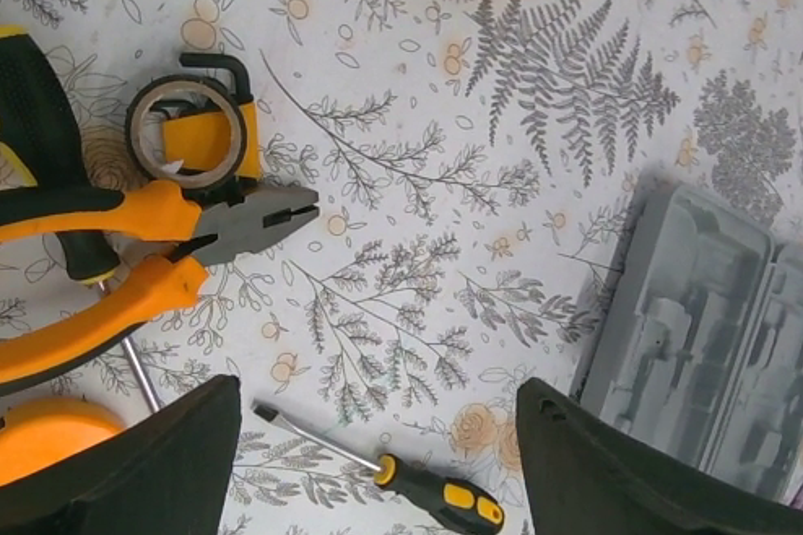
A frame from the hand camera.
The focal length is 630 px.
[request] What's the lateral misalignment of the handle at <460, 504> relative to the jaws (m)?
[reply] With respect to the gripper tips, the lateral displacement of the handle at <460, 504> is 0.040 m right.
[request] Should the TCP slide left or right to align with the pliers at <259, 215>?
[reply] Aligning the TCP with the pliers at <259, 215> requires a shift to the left.
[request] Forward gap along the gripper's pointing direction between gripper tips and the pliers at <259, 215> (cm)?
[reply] The remaining forward travel before the fingers are even with the pliers at <259, 215> is 10.2 cm.
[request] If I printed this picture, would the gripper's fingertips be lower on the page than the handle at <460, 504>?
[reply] No.
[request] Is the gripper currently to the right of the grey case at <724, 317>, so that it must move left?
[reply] no
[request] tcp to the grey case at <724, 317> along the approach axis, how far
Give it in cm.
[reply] The remaining forward travel before the fingers are even with the grey case at <724, 317> is 17.7 cm.
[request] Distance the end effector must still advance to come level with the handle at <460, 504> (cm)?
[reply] The forward offset of the handle at <460, 504> from the gripper's fingertips along the approach axis is 4.7 cm.
